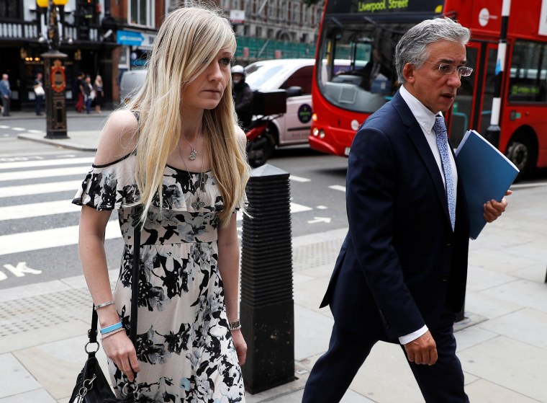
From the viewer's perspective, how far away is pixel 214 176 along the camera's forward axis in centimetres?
219

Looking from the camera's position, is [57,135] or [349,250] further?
[57,135]

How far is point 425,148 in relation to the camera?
2430 millimetres

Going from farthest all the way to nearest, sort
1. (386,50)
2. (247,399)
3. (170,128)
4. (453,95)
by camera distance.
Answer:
(386,50)
(247,399)
(453,95)
(170,128)

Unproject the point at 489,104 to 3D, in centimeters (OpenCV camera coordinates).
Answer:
(372, -166, 1124)

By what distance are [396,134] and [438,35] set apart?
0.39 meters

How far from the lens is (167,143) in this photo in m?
1.99

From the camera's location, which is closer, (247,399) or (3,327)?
(247,399)

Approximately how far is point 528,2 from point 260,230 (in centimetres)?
974

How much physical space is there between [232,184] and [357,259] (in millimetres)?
624

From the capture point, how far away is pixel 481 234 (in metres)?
7.94

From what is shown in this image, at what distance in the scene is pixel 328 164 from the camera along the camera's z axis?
13.9 meters

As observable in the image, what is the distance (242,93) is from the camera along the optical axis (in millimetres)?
11367

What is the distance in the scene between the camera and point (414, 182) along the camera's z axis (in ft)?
7.80

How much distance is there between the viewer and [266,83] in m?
13.6

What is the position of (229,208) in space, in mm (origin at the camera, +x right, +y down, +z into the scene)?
(-150, 24, 2225)

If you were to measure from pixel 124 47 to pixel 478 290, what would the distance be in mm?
33955

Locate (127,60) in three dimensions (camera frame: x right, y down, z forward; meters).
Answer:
(-8.29, -7.94, 37.03)

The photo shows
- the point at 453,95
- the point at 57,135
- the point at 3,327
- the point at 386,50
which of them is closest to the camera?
the point at 453,95

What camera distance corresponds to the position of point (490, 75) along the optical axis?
11.2 meters

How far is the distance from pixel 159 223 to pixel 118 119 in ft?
1.13

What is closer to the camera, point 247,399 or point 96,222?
point 96,222

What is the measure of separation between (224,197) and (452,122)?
9508mm
